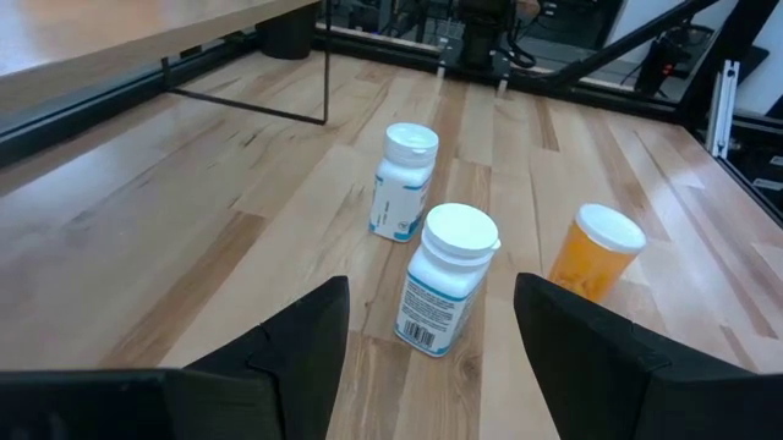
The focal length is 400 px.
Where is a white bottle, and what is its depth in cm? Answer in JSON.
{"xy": [460, 243], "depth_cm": 19.8}
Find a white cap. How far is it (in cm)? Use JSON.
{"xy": [607, 226], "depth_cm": 25.4}
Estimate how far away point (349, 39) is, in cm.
72.2
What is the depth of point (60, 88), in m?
0.151
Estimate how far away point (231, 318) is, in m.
0.243
